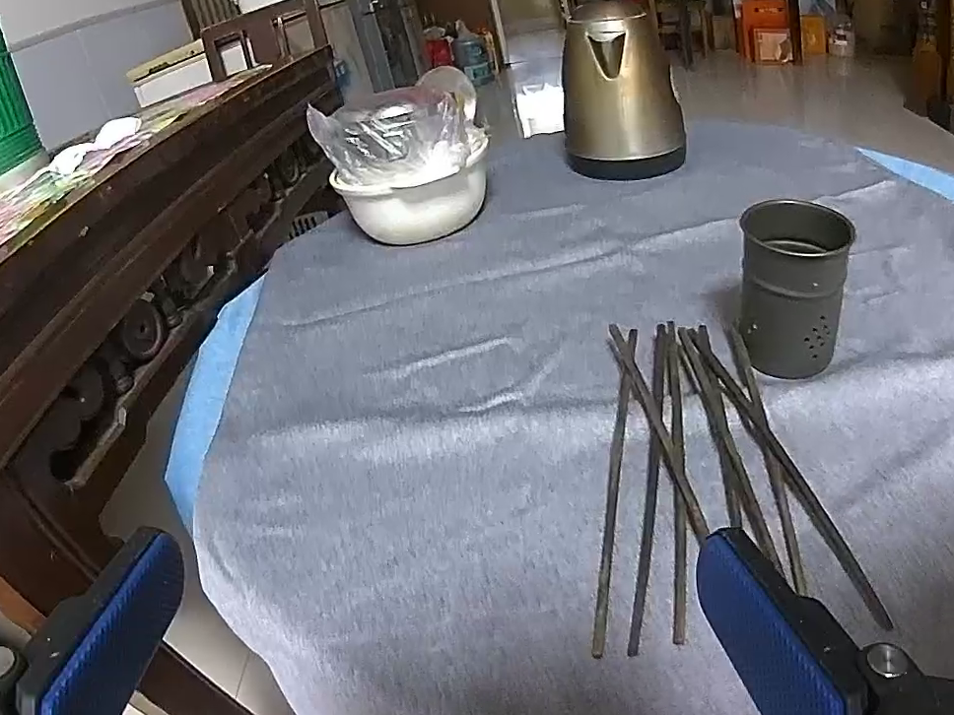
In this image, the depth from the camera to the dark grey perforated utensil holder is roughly 32.0 cm.
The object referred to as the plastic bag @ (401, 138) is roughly 15.3 cm long.
